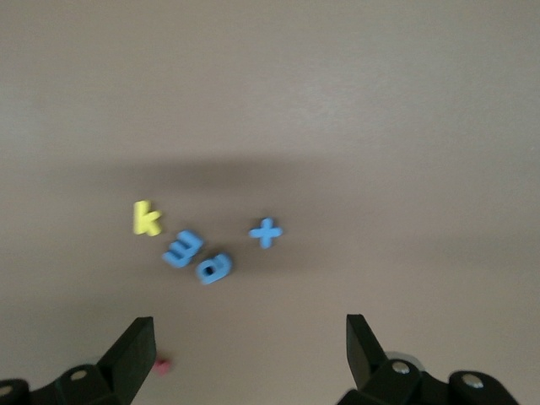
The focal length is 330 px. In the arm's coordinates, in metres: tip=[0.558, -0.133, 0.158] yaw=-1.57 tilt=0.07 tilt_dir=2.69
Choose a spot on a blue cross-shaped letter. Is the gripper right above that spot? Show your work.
Blue cross-shaped letter: at (267, 231)
Going straight down, the gripper lands at: (264, 235)
Error right in the image ≈ 0.003 m
Error up in the image ≈ 0.004 m
Image right, in the arm's axes = (cos(yaw), sin(yaw)) = (cos(-1.57), sin(-1.57)) = (0.001, -1.000)
Image up, in the arm's axes = (-sin(yaw), cos(yaw)) = (1.000, 0.001)
Move = error right * image right + error up * image up = 0.003 * (0.001, -1.000) + 0.004 * (1.000, 0.001) = (0.004, -0.003) m
Goal = tip + move = (0.558, -0.133) + (0.004, -0.003) = (0.562, -0.136) m
Length of the move = sqrt(0.004^2 + (-0.003)^2) = 0.005 m
Lined up (within 0.02 m)? 0.005 < 0.02, so yes
